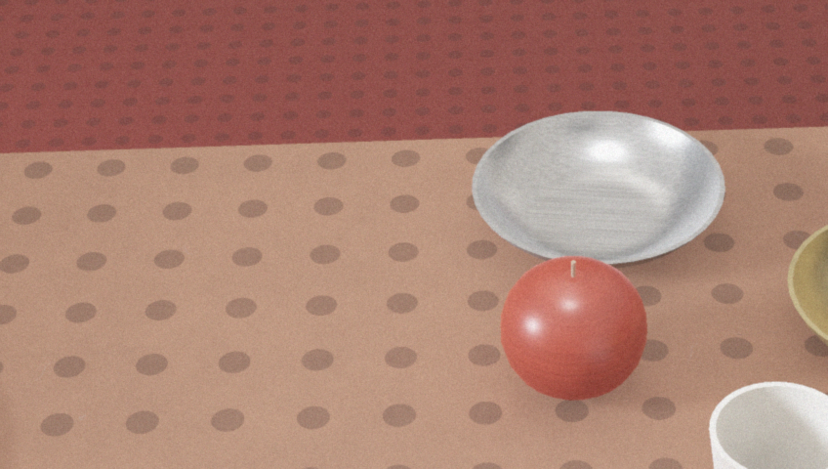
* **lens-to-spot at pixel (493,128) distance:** 2.52 m.
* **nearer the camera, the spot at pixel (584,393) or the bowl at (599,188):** The spot at pixel (584,393).
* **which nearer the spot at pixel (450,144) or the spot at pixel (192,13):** The spot at pixel (450,144).
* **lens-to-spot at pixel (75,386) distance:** 1.22 m.
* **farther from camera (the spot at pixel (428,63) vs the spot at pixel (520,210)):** The spot at pixel (428,63).
